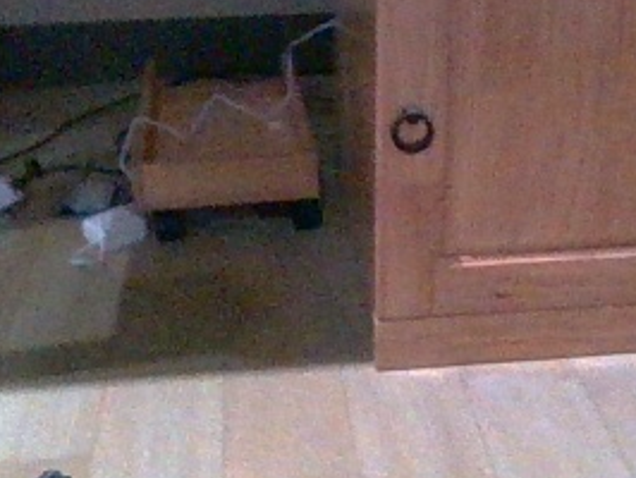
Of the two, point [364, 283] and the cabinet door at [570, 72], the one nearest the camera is the cabinet door at [570, 72].
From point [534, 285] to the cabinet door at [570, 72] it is 23 centimeters.
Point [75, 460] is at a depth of 94 centimeters.
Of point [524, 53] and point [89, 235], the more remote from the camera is point [89, 235].
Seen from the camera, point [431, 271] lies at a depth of 98 centimeters.
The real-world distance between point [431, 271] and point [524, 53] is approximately 24 centimeters.
